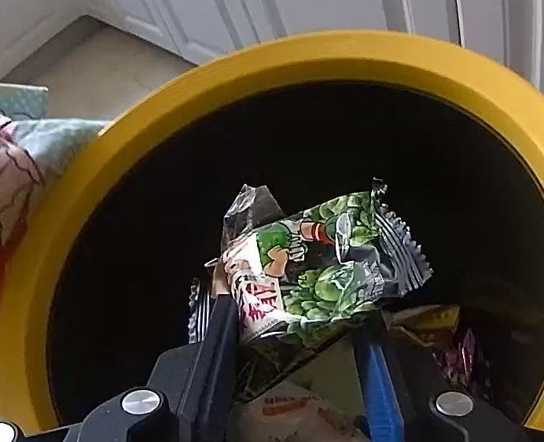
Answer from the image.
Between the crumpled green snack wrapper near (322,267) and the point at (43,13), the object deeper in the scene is the point at (43,13).
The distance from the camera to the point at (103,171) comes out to 258 mm.
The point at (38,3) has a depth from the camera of 1509 mm.
